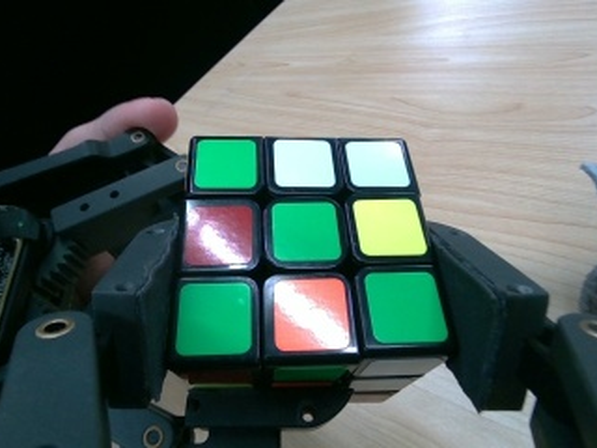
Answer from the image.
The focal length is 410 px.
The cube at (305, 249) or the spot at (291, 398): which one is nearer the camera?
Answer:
Going with the cube at (305, 249).
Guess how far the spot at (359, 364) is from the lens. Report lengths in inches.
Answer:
The depth is 3.2 inches.
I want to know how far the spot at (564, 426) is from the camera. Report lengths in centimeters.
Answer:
Approximately 6.5 centimeters.
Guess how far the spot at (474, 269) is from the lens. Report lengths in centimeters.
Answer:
8.0 centimeters from the camera.
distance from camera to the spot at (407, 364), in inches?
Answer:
Somewhere near 3.3 inches.
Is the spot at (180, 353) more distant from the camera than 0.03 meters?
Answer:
yep
